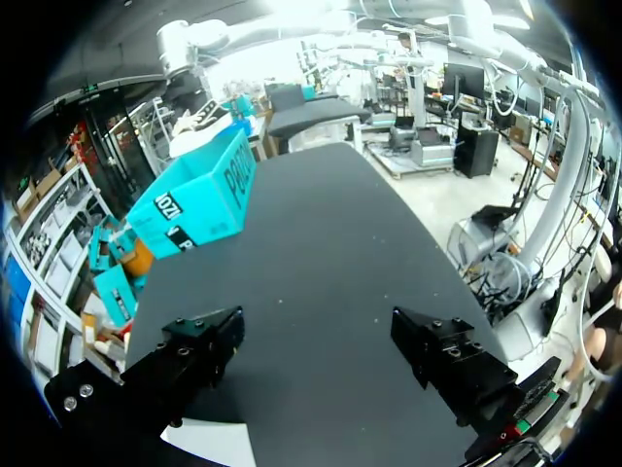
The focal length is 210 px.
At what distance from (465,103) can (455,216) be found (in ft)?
4.231

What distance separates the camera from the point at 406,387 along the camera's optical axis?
18.4 centimetres

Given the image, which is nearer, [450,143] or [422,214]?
[422,214]

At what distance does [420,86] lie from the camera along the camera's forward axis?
4.604 feet

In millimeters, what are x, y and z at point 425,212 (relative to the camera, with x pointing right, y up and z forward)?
(834, 205, 1423)

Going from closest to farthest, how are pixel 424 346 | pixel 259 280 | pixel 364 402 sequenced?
pixel 424 346, pixel 364 402, pixel 259 280

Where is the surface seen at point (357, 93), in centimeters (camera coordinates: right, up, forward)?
(85.2, 307.0, 350.2)

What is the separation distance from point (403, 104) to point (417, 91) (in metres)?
1.677

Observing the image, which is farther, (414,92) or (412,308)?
(414,92)

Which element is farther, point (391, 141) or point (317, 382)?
point (391, 141)

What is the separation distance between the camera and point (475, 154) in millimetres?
1436

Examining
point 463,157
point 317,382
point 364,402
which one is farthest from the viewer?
point 463,157

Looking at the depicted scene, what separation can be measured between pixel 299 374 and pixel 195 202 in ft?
1.206

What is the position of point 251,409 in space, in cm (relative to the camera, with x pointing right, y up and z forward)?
(-8.6, -22.3, 19.2)

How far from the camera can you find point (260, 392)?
20.9cm

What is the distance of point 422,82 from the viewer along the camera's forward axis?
1352 mm

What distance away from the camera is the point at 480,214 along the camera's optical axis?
0.781 m

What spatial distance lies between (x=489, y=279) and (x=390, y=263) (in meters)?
0.884

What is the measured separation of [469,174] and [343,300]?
2154mm

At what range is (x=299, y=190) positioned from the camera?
531mm

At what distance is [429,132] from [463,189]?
627 millimetres

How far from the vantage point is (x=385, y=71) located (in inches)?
99.82

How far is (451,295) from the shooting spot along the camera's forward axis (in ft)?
0.838
